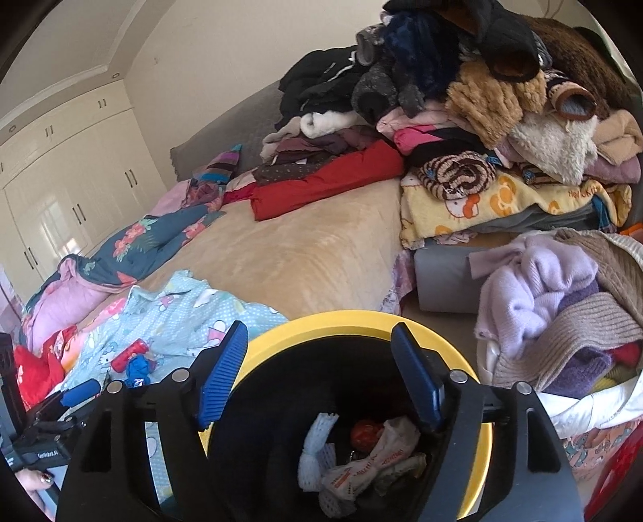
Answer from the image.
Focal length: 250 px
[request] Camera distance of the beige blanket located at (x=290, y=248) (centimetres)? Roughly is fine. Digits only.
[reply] 52
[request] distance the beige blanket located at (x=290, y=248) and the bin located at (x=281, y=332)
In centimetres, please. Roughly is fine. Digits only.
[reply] 28
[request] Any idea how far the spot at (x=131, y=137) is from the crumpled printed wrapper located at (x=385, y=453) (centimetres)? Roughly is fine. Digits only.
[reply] 362
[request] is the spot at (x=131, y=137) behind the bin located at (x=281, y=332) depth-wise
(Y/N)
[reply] Y.
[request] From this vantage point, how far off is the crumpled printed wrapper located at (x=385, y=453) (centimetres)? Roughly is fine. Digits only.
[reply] 25
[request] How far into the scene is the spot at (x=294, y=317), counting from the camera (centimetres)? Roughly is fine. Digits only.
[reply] 39
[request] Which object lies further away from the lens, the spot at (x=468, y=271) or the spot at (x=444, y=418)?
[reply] spot at (x=468, y=271)
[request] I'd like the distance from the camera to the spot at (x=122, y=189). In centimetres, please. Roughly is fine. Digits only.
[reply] 215
